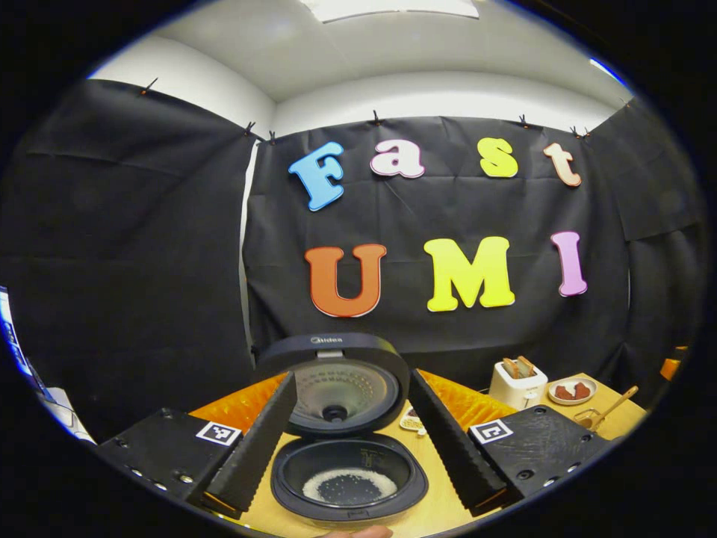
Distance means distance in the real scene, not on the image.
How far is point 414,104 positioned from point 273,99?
1.278m

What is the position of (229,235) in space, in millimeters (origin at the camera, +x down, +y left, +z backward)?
(-161, 536, -881)

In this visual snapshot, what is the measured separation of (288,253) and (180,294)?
464 millimetres

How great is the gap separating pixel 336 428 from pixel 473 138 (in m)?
1.192

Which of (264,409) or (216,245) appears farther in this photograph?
(216,245)

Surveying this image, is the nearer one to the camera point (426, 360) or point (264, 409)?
point (264, 409)

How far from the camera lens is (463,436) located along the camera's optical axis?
6.6 cm

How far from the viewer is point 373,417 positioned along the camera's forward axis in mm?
305

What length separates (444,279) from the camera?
79.7cm

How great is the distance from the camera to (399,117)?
901 millimetres

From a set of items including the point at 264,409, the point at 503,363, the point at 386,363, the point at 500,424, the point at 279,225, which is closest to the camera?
the point at 500,424

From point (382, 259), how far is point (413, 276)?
0.419ft

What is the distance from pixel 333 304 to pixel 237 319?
41.7cm

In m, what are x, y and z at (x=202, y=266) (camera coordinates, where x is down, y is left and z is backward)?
(-0.012, 0.588, -0.763)

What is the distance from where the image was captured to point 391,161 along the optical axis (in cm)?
88.5

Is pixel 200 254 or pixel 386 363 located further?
pixel 200 254

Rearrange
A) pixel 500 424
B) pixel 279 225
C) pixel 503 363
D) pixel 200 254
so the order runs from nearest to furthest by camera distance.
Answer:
pixel 500 424
pixel 503 363
pixel 200 254
pixel 279 225

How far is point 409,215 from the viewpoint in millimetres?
850

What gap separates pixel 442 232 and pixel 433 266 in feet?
0.474

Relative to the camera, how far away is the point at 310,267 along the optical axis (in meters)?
0.890

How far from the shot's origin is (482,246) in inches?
30.60

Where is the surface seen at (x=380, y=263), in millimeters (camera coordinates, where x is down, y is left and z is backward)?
(-23, -78, -847)

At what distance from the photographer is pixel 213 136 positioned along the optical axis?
29.67 inches
